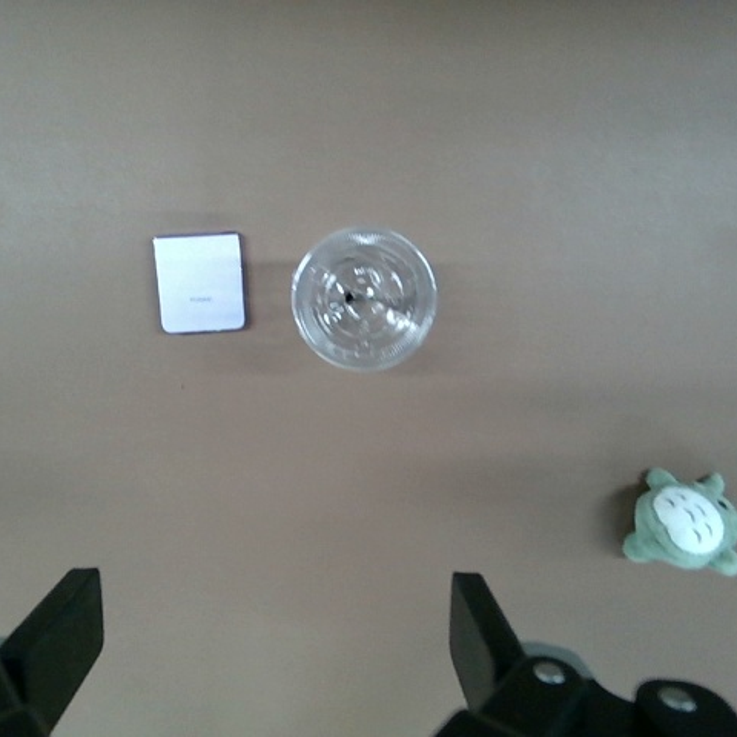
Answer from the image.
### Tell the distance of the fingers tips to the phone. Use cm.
40.8

